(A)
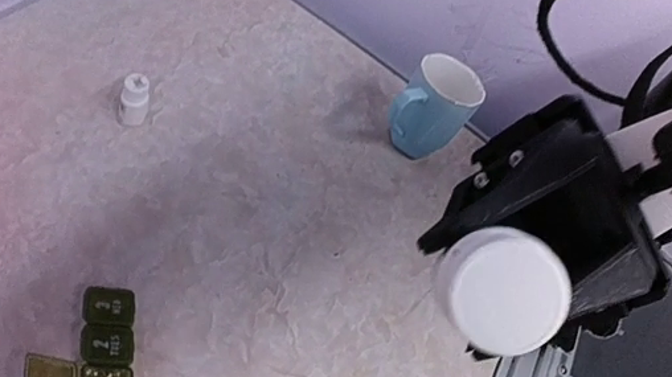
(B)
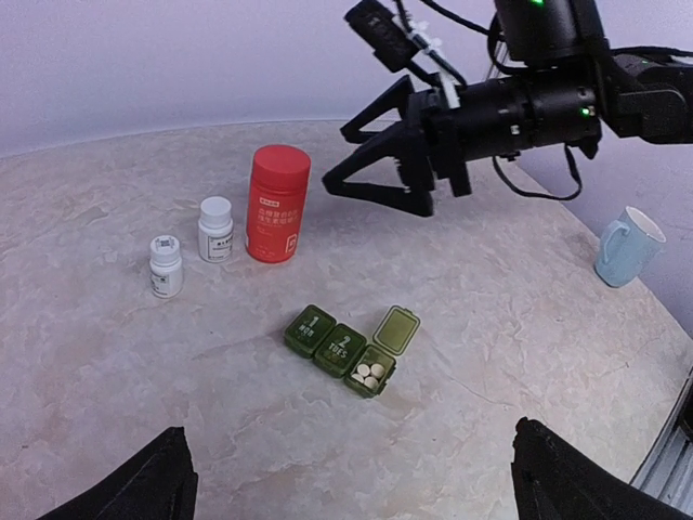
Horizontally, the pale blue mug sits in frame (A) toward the right.
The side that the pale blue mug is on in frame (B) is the right.
